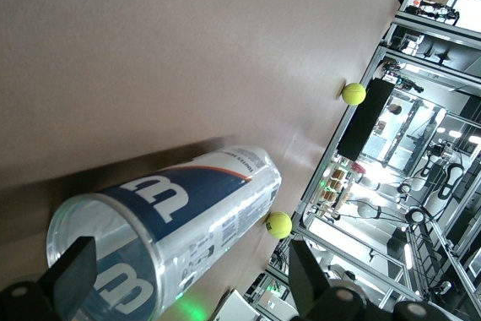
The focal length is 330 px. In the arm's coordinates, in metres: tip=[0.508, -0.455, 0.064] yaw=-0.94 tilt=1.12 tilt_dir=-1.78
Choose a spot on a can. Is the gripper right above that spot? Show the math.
Can: at (186, 214)
Where the gripper would land: (183, 250)
Gap right in the picture ≈ 0.016 m
Gap up in the picture ≈ 0.003 m
Picture right, in the arm's axes = (cos(yaw), sin(yaw)) = (cos(-0.94), sin(-0.94)) = (0.590, -0.808)
Picture up, in the arm's axes = (-sin(yaw), cos(yaw)) = (0.808, 0.590)
Move = gap right × picture right + gap up × picture up = 0.016 × (0.590, -0.808) + 0.003 × (0.808, 0.590) = (0.012, -0.011) m
Goal = tip + move = (0.508, -0.455) + (0.012, -0.011) = (0.520, -0.466) m
Distance to move = √(0.012² + (-0.011)²) = 0.016 m
Lined up (within 0.02 m)? 0.016 < 0.02, so yes
